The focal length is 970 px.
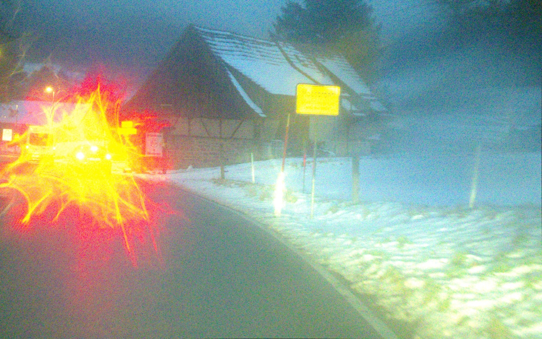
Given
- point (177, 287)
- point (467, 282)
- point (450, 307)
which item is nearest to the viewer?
point (450, 307)

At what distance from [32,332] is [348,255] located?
573 cm

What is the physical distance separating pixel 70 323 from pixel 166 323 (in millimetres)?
845

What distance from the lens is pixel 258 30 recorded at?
794 inches

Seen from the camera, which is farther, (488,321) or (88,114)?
(88,114)

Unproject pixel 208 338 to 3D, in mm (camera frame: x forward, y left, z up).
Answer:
(7871, 493, -1394)

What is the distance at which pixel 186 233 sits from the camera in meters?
17.1

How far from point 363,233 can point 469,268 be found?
6193 millimetres

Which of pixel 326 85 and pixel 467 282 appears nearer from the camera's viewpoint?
pixel 467 282

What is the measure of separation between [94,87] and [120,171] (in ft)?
15.7

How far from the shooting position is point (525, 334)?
6977 mm

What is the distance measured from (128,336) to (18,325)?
1150mm

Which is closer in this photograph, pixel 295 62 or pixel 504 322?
pixel 504 322

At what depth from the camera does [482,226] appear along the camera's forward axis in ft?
43.9

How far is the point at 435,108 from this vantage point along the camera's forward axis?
20.1 meters

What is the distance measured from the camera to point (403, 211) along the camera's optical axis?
61.1ft

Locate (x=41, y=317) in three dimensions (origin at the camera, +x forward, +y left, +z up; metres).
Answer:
(8.94, 2.10, -1.39)

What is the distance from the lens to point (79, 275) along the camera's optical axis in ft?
38.3

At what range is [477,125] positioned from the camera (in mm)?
67393

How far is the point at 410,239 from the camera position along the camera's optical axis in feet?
42.3

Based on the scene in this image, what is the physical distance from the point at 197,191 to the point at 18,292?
22594 mm

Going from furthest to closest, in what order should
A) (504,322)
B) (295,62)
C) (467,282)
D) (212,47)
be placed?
1. (212,47)
2. (295,62)
3. (467,282)
4. (504,322)

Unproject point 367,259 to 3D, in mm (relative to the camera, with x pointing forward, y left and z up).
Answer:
(12415, -1269, -1190)
